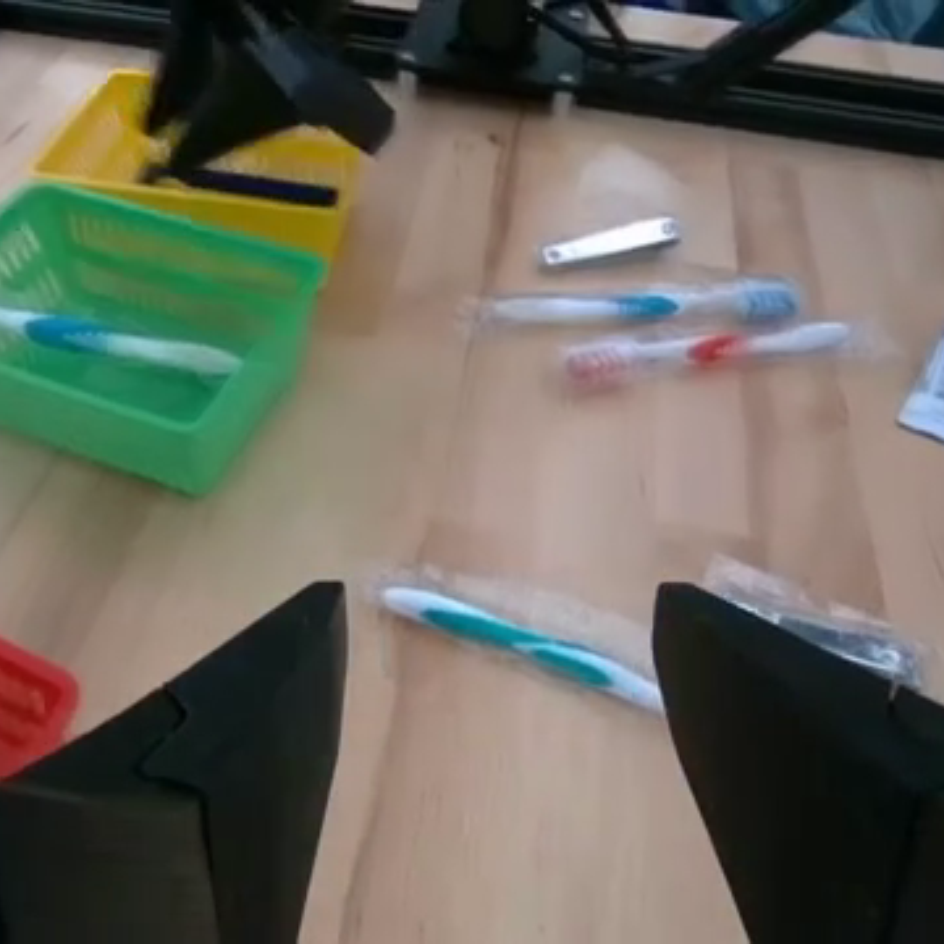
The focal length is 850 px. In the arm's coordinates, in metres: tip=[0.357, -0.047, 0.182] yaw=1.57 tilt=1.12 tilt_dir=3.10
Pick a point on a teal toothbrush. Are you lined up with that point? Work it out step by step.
Teal toothbrush: at (515, 643)
Where the gripper would land if lowered vertically: below the image
Error right in the image ≈ 0.035 m
Error up in the image ≈ 0.113 m
Image right, in the arm's axes = (cos(yaw), sin(yaw)) = (cos(1.57), sin(1.57)) = (0.001, 1.000)
Image up, in the arm's axes = (-sin(yaw), cos(yaw)) = (-1.000, 0.001)
Move = error right × image right + error up × image up = 0.035 × (0.001, 1.000) + 0.113 × (-1.000, 0.001) = (-0.113, 0.035) m
Goal = tip + move = (0.357, -0.047) + (-0.113, 0.035) = (0.244, -0.012) m
Distance to move = √((-0.113)² + 0.035²) = 0.118 m
Lined up (within 0.02 m)? 0.118 ≥ 0.02, so no
